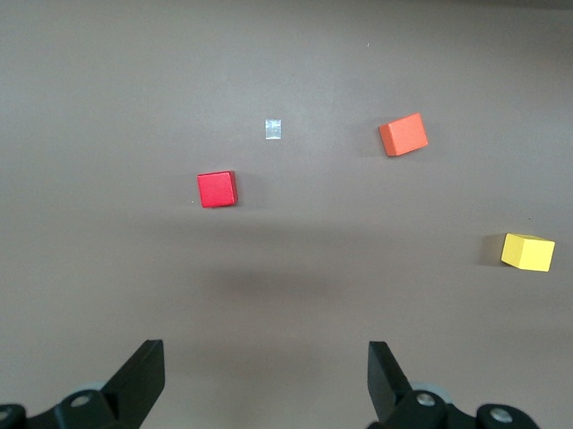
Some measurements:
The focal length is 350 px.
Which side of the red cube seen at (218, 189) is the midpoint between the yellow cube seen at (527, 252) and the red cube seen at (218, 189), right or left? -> right
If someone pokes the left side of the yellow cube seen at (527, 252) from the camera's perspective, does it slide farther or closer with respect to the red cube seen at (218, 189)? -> farther
